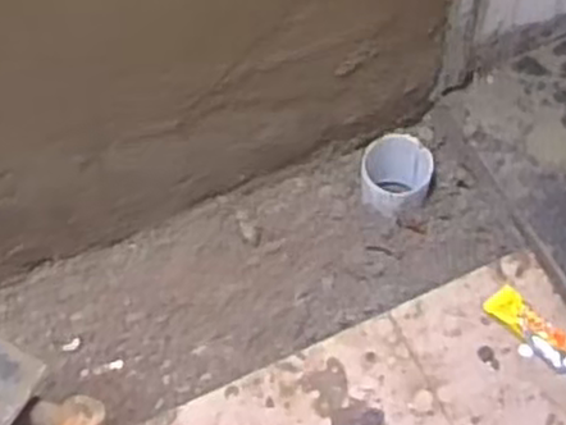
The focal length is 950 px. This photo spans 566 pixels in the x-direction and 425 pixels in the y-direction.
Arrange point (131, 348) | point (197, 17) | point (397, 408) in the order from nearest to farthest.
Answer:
point (197, 17) < point (397, 408) < point (131, 348)

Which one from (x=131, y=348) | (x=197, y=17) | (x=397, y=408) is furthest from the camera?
(x=131, y=348)

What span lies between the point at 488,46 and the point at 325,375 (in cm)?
38.8

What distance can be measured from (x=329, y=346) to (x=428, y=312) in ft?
0.336

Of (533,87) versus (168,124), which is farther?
(533,87)

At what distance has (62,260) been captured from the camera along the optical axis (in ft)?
3.273

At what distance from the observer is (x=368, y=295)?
0.979 meters

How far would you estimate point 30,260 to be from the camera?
978 mm

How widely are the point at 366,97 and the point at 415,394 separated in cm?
31.6

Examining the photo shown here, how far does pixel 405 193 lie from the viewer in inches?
39.52

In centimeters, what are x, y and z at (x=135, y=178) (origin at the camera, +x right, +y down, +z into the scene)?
(-14.1, -3.2, 92.5)

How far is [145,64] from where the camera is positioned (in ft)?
2.642

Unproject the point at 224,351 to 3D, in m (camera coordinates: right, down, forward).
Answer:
(-0.059, 0.142, 0.973)

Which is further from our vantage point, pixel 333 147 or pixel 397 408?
pixel 333 147

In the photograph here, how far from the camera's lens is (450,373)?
89.0cm

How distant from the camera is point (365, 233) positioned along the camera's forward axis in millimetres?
1021

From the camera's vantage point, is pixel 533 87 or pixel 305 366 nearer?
pixel 305 366

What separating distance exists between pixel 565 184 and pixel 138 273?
453 millimetres

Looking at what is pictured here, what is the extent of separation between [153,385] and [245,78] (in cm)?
32.3

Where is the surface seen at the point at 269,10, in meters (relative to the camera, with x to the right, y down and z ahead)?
(-0.011, -0.170, 0.806)

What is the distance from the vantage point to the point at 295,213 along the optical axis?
3.385ft

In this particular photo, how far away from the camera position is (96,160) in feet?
2.861

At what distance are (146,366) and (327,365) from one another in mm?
194
